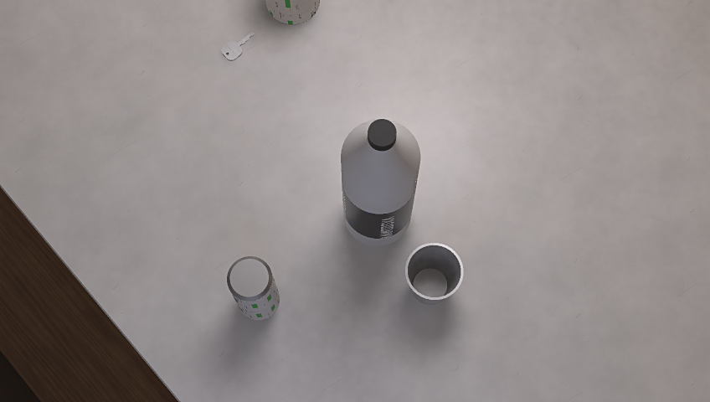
| point column 258, row 69 camera depth | 1.5 metres |
| depth reading for the bottle at pixel column 378, row 181 | 1.2 metres |
| depth gap the key at pixel column 234, row 48 vs the can at pixel column 254, row 287 | 0.2 metres |
| point column 643, row 299 z-depth | 1.4 metres |
| the key at pixel column 234, row 48 / the cup at pixel column 434, row 272 distance | 0.4 metres |
| the cup at pixel column 434, row 272 depth from viewpoint | 1.4 metres |
| depth of point column 110, row 41 | 1.5 metres |
| point column 408, row 204 depth value | 1.3 metres |
